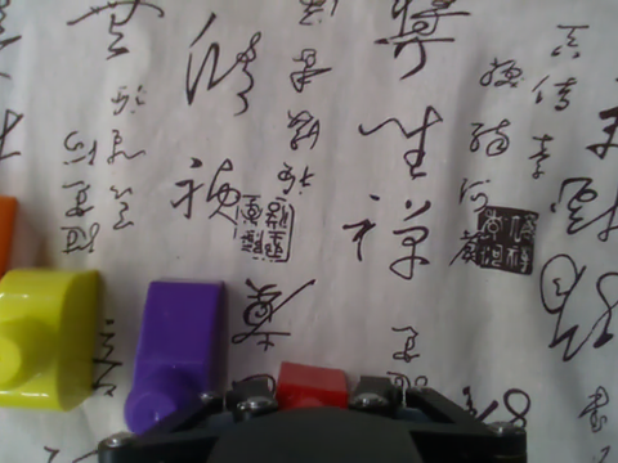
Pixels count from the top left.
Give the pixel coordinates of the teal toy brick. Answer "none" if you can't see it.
none
How far apart, point to point, are the purple brick at column 175, row 354 and the point at column 62, row 86 (mm)? No need to be exact. Answer "none" if you can't see it.
139 millimeters
Measure the point at column 444, row 268 to the point at column 46, row 308, straight line. [mm] No need to be exact.
178 millimeters
is the camera less than 600 millimeters away from the point at column 104, row 306
(Y/N)
Y
Where in the image can you see the yellow-green brick? Answer "none" if you can't see it.
column 40, row 337
